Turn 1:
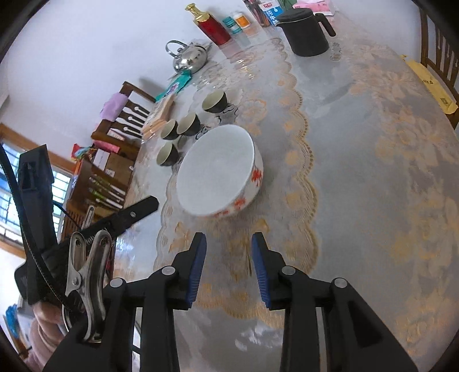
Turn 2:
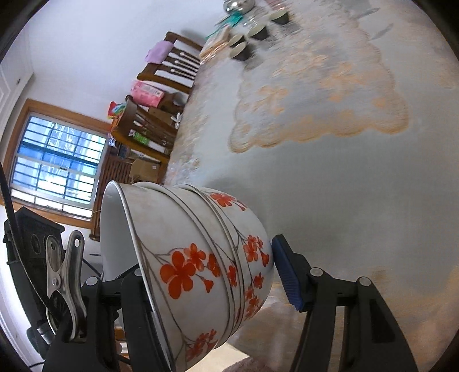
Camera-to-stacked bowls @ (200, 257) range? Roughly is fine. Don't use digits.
Seven centimetres.

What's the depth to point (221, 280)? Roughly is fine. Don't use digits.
Eight centimetres.

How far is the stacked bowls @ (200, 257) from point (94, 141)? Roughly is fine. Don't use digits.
Two hundred fifty-two centimetres.

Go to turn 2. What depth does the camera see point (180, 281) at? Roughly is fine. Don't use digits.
Six centimetres.

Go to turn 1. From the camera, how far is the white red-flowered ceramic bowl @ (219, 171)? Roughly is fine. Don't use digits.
Twenty-one centimetres.

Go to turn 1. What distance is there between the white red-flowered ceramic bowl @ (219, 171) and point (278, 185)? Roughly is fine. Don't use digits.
Eight centimetres.

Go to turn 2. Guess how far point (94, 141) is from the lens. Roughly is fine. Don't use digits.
One hundred seventy-four centimetres.

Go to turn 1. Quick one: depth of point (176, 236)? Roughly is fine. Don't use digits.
Thirty-one centimetres.

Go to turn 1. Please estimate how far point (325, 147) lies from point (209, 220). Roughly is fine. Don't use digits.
Twenty centimetres.

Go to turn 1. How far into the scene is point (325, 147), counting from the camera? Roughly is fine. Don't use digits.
Twenty centimetres.

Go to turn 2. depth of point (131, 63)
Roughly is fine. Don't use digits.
One hundred nine centimetres.

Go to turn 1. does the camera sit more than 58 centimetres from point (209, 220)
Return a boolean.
False

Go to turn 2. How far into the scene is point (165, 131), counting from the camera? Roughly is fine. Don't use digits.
Ninety-nine centimetres.

